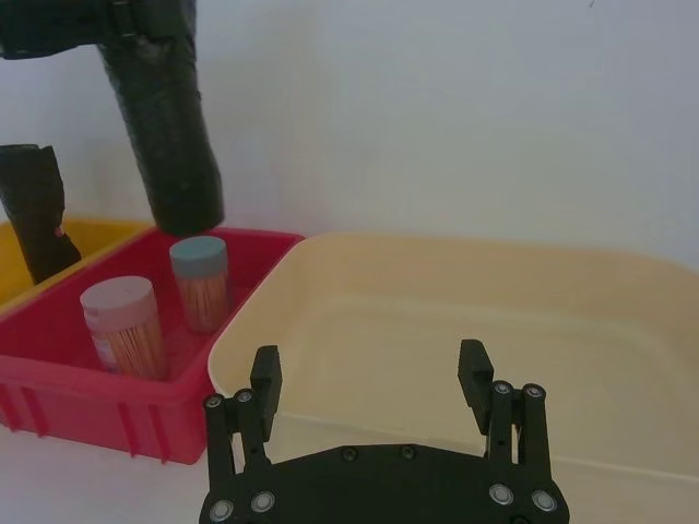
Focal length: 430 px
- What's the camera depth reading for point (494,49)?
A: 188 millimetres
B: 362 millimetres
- B
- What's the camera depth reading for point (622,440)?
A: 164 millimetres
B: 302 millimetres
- B
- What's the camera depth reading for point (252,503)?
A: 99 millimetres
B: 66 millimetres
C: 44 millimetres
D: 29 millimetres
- A
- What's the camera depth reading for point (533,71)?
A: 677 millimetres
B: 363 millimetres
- B
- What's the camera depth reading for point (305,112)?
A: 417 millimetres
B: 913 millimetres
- A
